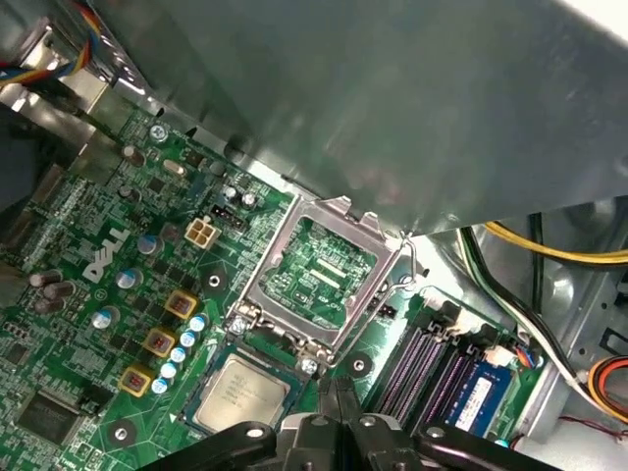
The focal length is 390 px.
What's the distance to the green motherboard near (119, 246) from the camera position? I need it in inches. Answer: Approx. 7in.
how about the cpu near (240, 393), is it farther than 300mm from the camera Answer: Nope.
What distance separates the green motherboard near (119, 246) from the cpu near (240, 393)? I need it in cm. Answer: Approx. 8cm.
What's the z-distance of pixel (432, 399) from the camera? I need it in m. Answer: Approx. 0.17m.
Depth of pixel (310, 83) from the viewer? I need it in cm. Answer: Approx. 9cm.
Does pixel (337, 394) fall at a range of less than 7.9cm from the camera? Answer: Nope.
